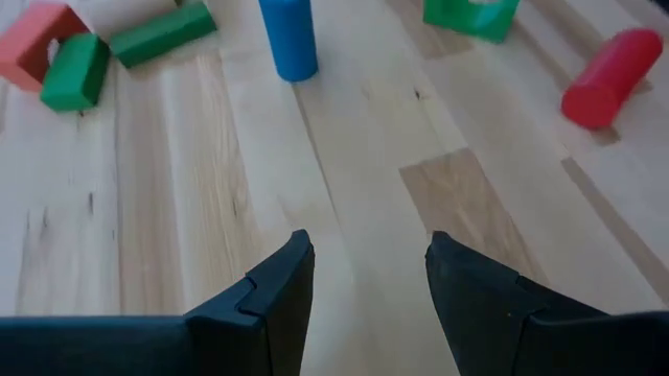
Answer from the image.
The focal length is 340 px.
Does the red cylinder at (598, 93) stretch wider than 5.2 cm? no
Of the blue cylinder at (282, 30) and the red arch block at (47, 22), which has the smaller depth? the blue cylinder
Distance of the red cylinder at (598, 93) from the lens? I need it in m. 0.186 m
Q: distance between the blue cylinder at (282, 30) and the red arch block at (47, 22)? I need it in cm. 17.6 cm
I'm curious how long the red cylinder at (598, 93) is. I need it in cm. 6.7 cm
